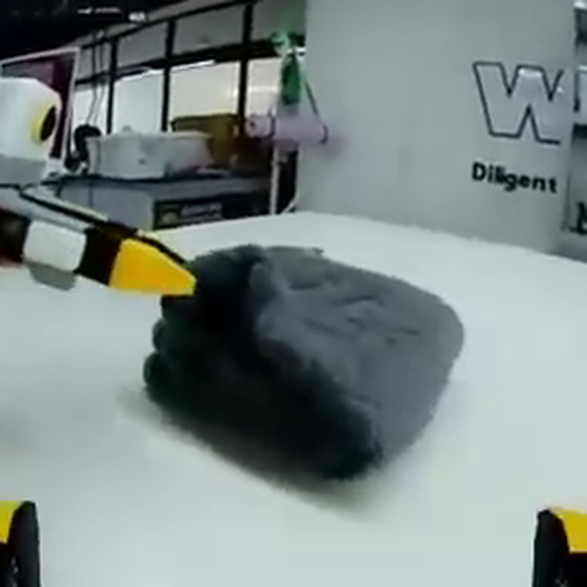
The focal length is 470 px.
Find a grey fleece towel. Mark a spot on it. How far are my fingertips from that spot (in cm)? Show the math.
Where the fingertips would meet: pixel (326, 482), depth ≈ 12.8 cm
Grey fleece towel: pixel (300, 357), depth ≈ 24.8 cm
Ahead = object depth − fingertip depth = 24.8 − 12.8 = 12.0 cm
Right of the fingertips ≈ -0.5 cm
Down from the fingertips ≈ -2.0 cm
Distance = √(ahead² + right² + down²) = √(12.0² + (-0.5)² + (-2.0)²) = 12.2 cm
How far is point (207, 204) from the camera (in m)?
2.60
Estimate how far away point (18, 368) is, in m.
0.34
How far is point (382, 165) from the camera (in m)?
2.83
